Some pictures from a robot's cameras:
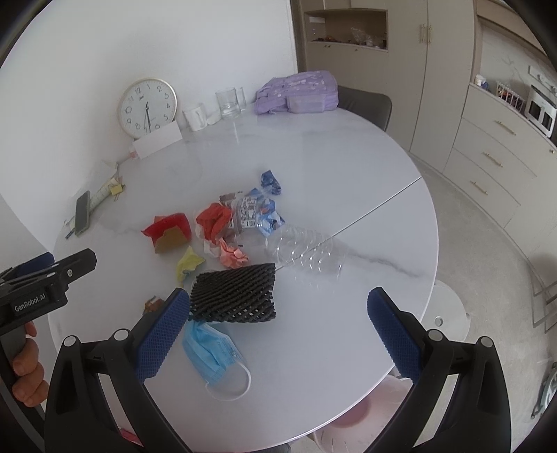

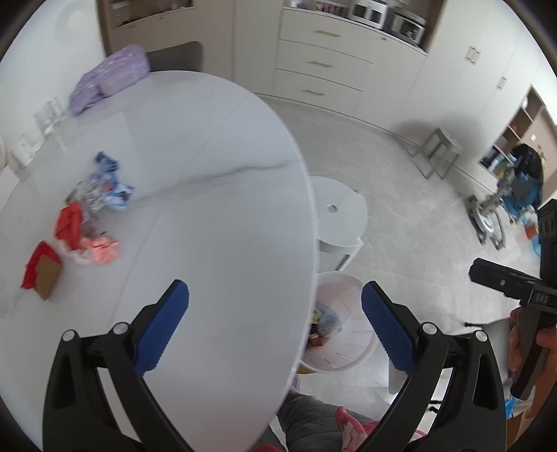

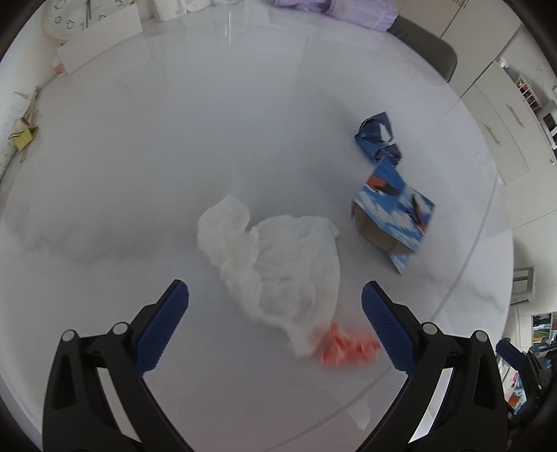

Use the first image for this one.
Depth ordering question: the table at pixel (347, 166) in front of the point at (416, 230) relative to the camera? No
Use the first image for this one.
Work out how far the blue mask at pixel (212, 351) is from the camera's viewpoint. 0.247 m
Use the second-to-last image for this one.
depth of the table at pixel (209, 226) 0.284 m
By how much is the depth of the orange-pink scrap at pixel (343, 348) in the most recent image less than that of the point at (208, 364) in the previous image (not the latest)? 0.083 m
